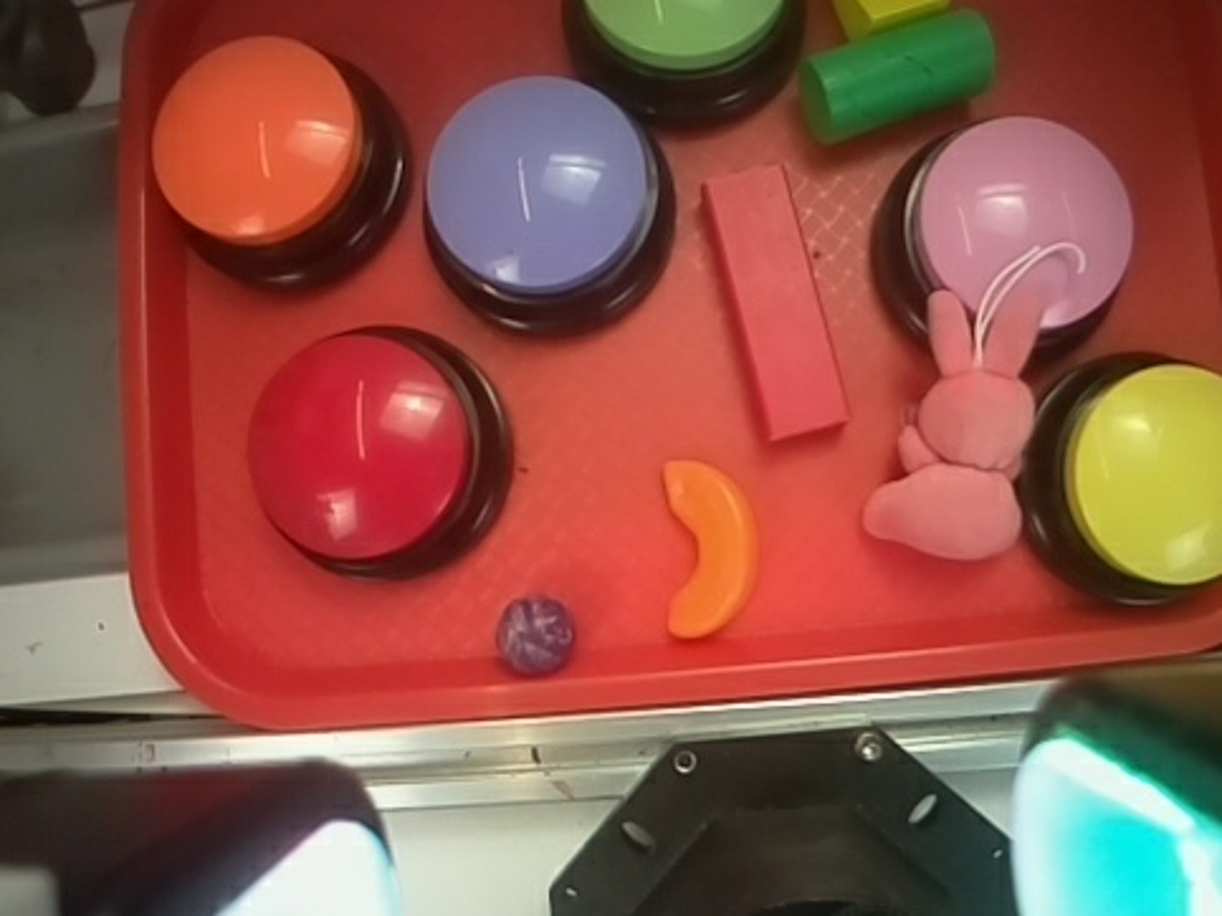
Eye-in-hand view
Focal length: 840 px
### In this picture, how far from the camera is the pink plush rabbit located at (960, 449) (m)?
0.263

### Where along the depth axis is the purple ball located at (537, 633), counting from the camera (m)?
0.272

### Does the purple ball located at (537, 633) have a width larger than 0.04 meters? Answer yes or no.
no

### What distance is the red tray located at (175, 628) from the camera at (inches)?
10.9

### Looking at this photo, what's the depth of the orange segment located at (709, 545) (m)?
0.286

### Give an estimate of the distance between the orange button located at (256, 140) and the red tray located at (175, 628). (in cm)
16.6

